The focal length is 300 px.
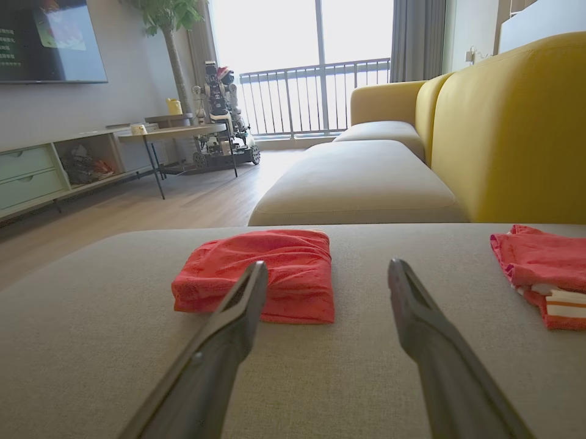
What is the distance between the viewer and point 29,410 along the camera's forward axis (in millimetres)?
274

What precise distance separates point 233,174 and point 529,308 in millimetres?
2805

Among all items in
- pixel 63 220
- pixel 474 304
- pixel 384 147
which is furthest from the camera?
pixel 63 220

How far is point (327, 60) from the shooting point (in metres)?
3.877

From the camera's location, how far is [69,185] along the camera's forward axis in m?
2.230

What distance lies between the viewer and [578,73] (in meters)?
0.485

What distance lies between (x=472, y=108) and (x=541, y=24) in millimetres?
710

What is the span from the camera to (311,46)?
3.870m

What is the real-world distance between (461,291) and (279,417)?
223 millimetres

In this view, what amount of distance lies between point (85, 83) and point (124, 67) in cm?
50.2

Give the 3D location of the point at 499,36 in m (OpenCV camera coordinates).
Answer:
(1.113, -0.990, 1.513)

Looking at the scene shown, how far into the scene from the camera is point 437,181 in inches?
33.02

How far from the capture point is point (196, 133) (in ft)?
8.160

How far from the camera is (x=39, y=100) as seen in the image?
7.785ft

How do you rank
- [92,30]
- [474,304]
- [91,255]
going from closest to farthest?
[474,304] < [91,255] < [92,30]

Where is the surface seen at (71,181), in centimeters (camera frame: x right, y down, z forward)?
(-163.8, -28.3, 238.8)

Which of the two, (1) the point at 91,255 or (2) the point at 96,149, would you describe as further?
(2) the point at 96,149

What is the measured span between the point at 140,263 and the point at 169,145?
3.151 metres

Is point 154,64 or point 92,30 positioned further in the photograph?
point 154,64

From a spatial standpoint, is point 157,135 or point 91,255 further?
point 157,135

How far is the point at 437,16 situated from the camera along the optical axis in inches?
123.44

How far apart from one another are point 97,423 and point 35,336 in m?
0.170

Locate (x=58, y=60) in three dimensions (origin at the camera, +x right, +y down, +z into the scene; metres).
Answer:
(-1.797, -1.221, 2.431)
